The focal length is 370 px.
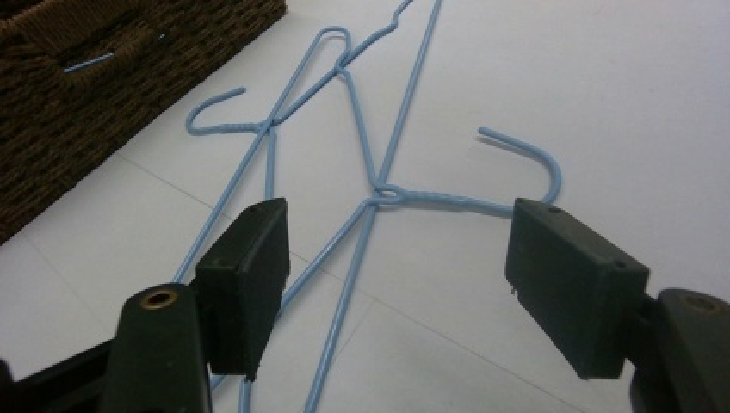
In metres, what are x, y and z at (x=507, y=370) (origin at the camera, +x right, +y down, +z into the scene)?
(0.057, 0.065, 0.148)

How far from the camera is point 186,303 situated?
66 mm

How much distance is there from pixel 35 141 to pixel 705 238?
1.396 ft

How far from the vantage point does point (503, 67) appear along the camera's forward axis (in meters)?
0.26

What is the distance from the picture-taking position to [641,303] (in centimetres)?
6.9

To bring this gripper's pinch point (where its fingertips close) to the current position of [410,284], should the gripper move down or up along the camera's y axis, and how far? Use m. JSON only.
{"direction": "down", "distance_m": 0.029}

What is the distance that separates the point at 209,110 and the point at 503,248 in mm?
278

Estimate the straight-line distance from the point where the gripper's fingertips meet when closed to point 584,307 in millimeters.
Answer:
53

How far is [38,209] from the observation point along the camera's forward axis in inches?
11.77

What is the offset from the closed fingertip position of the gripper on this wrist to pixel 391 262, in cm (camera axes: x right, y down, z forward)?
(0.5, 2.0, 7.9)

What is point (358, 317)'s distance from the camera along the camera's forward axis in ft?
0.58

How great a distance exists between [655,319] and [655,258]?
0.397ft

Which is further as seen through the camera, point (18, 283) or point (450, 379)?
point (18, 283)

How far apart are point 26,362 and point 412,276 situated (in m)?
0.23

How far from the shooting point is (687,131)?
0.633 feet

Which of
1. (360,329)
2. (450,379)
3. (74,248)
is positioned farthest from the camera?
(74,248)

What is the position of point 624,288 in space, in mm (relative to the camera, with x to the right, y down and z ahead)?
(48, 15, 68)

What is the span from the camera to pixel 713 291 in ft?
0.48

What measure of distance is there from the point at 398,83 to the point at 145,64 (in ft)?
0.75

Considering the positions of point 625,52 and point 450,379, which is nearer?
point 450,379

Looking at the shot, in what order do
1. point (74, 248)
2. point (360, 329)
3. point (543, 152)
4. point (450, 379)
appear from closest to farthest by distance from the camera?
point (450, 379), point (360, 329), point (543, 152), point (74, 248)

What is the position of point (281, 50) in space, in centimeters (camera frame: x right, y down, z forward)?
(-8.1, -15.5, 36.9)

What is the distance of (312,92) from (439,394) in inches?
9.54

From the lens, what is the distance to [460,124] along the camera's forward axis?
24.0 centimetres

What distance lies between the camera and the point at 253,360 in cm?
7.5

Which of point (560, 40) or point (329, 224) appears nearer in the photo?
point (329, 224)

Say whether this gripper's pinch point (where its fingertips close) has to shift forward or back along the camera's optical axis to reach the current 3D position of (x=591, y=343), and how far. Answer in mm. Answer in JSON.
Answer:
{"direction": "back", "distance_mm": 40}
